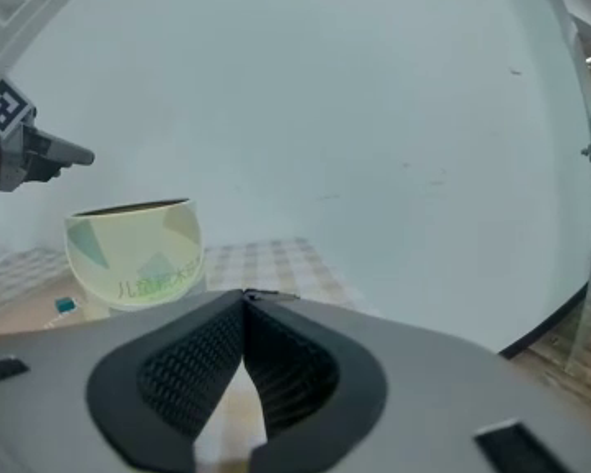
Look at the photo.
[request] Quick sanity check: point (467, 143) more than 2 meters out from the camera?
[reply] nope
[request] At what distance from the camera does point (43, 117) appear? I need it in meters. A rough figure will do.
[reply] 0.53 meters
[request] What's the depth to point (301, 189)? I need it in meters. A rough figure will do.
[reply] 0.76 meters
[request] Estimate depth: point (66, 59). I need it in meters. A rough figure will do.
[reply] 0.49 meters
[request] How long would a straight line from point (301, 189) to point (371, 63) be? I need it in meters. A rough figure will do.
[reply] 0.51 meters
